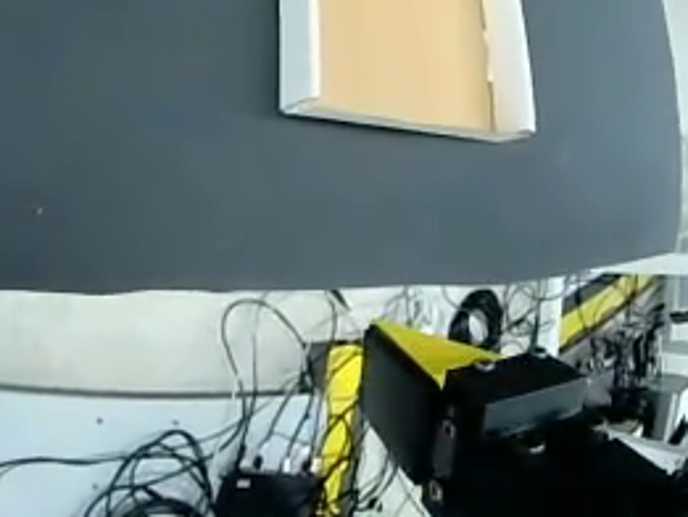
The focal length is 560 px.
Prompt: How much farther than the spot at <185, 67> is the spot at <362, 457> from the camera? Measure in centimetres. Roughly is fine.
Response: 105

